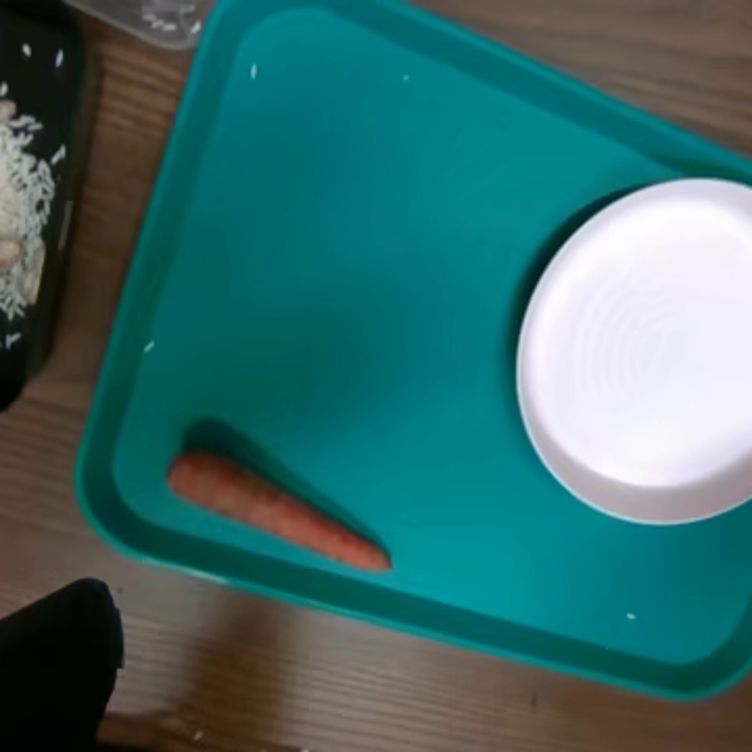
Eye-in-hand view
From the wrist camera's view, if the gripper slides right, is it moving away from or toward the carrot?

away from

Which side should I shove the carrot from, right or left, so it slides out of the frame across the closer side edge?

right

